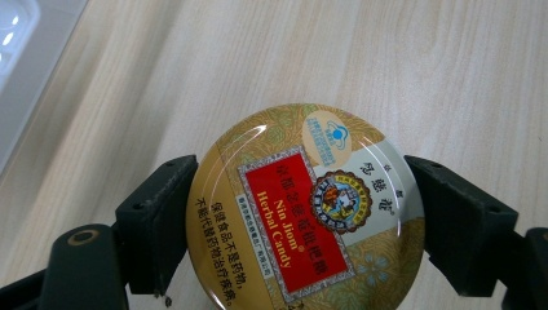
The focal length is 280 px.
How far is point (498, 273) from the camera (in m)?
0.07
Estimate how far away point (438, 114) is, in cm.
13.0
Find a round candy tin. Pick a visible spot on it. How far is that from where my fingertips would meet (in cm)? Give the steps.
Where the fingertips would meet: at (298, 173), depth ~ 11.4 cm
Round candy tin: at (305, 216), depth ~ 7.3 cm
Forward = object depth - fingertip depth = 7.3 - 11.4 = -4.1 cm
Right of the fingertips ~ -0.1 cm
Down from the fingertips ~ 0.8 cm
Straight-line distance = sqrt(forward**2 + right**2 + down**2) = sqrt((-4.1)**2 + (-0.1)**2 + 0.8**2) = 4.2 cm
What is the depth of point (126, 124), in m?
0.13
